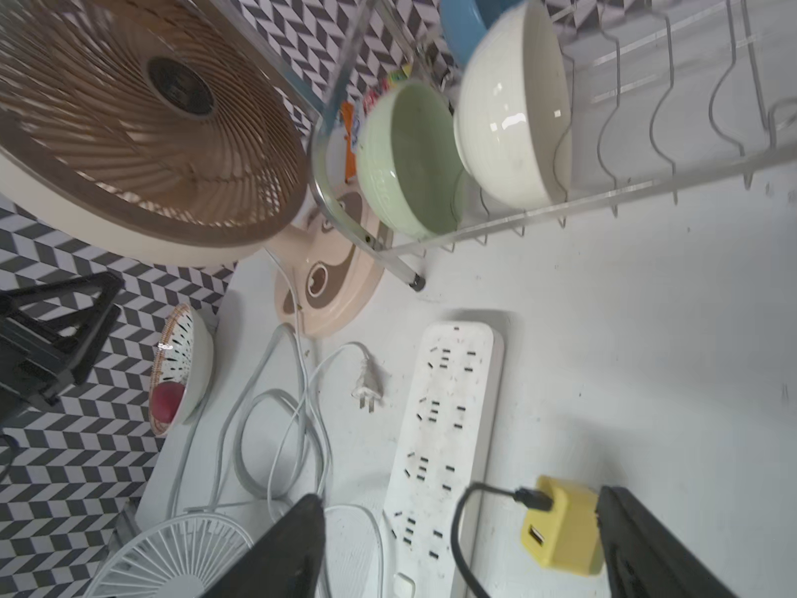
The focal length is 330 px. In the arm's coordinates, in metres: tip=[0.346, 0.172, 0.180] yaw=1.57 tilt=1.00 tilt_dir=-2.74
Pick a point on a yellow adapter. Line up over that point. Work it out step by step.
Yellow adapter: at (563, 523)
Where the gripper would land: (545, 485)
Error right in the picture ≈ 0.008 m
Error up in the picture ≈ -0.016 m
Picture right, in the arm's axes = (cos(yaw), sin(yaw)) = (cos(1.57), sin(1.57)) = (0.001, 1.000)
Picture up, in the arm's axes = (-sin(yaw), cos(yaw)) = (-1.000, 0.001)
Move = error right × picture right + error up × picture up = 0.008 × (0.001, 1.000) + (-0.016) × (-1.000, 0.001) = (0.016, 0.008) m
Goal = tip + move = (0.346, 0.172) + (0.016, 0.008) = (0.362, 0.180) m
Length of the move = √(0.016² + 0.008²) = 0.018 m
Lined up already (within 0.02 m)? 0.018 < 0.02, so yes
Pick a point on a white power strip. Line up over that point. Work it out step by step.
White power strip: at (452, 414)
Where the gripper would land: (545, 485)
Error right in the picture ≈ -0.070 m
Error up in the picture ≈ 0.043 m
Picture right, in the arm's axes = (cos(yaw), sin(yaw)) = (cos(1.57), sin(1.57)) = (0.001, 1.000)
Picture up, in the arm's axes = (-sin(yaw), cos(yaw)) = (-1.000, 0.001)
Move = error right × picture right + error up × picture up = -0.070 × (0.001, 1.000) + 0.043 × (-1.000, 0.001) = (-0.043, -0.070) m
Goal = tip + move = (0.346, 0.172) + (-0.043, -0.070) = (0.303, 0.102) m
Length of the move = √((-0.043)² + (-0.070)²) = 0.082 m
Lined up already (within 0.02 m)? 0.082 ≥ 0.02, so no
